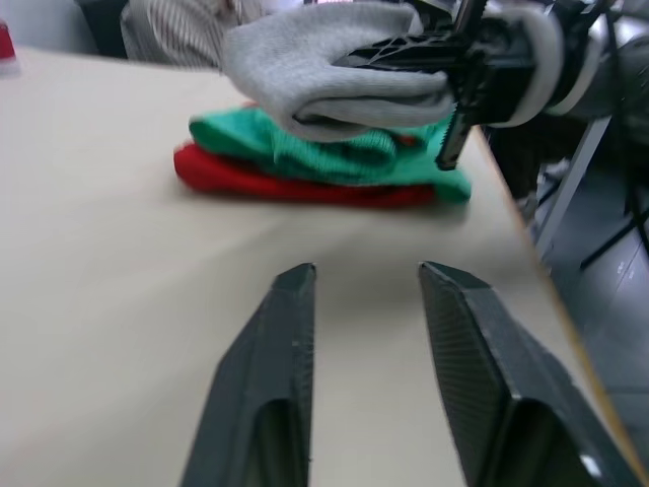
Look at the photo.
the depth at the socks @ (314, 72), in cm?
18.1
Please tell me the depth of the surface at (340, 100) as seen from the camera. Measure in cm.
18.0
Estimate how far from the lens the surface at (552, 58) is. Measure in cm.
19.9
Which is nearer to the camera, would you say: the surface at (521, 74) or the surface at (244, 194)?
surface at (521, 74)
The surface at (332, 168) vs the surface at (429, 314): is the first one nearer the camera? Answer yes or no.
No
What's the z-distance of the surface at (555, 64) from the camera, in cm?
20.0
